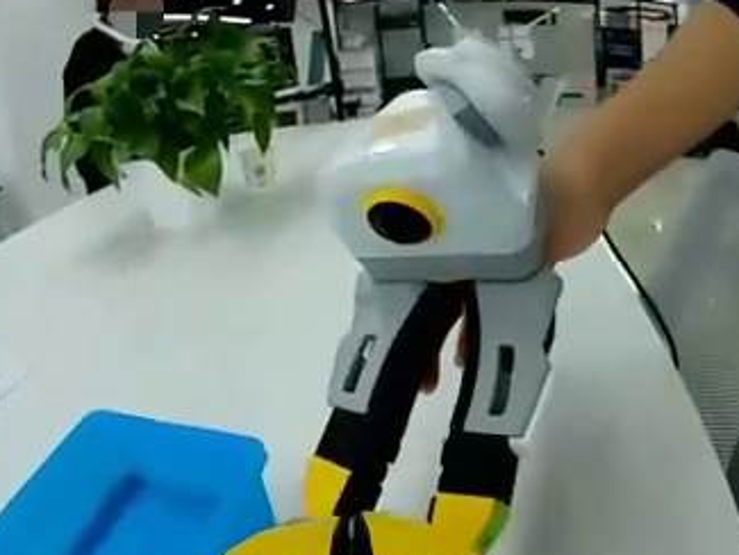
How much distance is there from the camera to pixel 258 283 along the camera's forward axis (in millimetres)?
510

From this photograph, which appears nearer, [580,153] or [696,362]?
[580,153]

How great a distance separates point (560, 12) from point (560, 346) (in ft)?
20.03

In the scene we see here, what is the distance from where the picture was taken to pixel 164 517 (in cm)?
22.9

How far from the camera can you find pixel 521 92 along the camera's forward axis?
150 mm

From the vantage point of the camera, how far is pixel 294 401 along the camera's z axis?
1.071 ft

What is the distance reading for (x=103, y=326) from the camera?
45.2 centimetres

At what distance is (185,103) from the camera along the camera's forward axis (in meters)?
0.57

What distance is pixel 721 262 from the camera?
0.32 m

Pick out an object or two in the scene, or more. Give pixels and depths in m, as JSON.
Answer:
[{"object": "potted plant", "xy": [176, 105], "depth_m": 0.593}, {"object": "container", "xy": [62, 549], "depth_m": 0.193}]

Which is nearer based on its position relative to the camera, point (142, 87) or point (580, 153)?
point (580, 153)

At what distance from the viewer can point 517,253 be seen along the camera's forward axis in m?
0.16

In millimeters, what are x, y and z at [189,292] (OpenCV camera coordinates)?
(-199, 15, 508)

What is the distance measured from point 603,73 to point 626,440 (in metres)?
6.15

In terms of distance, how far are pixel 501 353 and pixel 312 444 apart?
163 mm

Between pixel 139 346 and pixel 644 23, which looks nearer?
pixel 139 346

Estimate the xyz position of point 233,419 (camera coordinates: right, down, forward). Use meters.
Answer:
(-0.093, 0.097, 0.311)

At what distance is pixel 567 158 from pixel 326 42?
2011 mm
